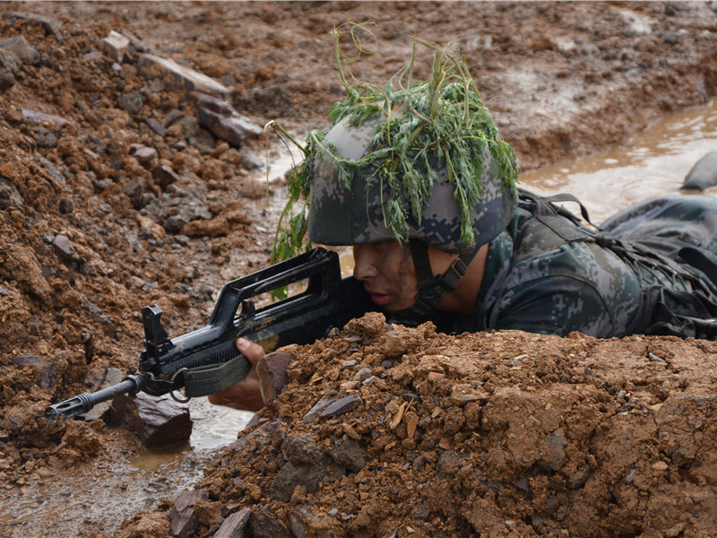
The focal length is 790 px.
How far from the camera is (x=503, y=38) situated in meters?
9.47

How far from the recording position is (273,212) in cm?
645

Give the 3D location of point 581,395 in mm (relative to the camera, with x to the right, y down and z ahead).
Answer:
(662, 377, 2340)

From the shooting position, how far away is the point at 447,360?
2.56 metres

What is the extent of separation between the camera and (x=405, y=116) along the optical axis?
10.8 feet

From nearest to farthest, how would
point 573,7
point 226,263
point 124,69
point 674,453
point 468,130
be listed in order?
point 674,453
point 468,130
point 226,263
point 124,69
point 573,7

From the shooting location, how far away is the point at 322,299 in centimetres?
344

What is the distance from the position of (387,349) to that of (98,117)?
4.64 m

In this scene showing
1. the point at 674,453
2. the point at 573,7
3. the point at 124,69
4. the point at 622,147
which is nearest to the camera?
the point at 674,453

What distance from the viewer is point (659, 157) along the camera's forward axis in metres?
7.98

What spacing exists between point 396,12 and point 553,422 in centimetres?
844

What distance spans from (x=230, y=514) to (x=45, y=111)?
4559 millimetres

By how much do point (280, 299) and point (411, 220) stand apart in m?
0.79

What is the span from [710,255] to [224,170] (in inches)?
156

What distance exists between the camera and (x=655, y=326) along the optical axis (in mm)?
3653

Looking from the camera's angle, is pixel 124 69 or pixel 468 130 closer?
pixel 468 130

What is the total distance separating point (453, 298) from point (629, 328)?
0.84 meters

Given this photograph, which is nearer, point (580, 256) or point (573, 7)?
point (580, 256)

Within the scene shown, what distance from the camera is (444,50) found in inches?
123

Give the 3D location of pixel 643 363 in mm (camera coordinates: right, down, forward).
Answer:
(907, 300, 2502)

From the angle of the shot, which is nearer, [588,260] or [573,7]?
[588,260]

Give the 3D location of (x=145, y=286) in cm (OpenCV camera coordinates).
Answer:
(-136, 11, 504)

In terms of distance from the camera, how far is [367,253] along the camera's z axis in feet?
11.3
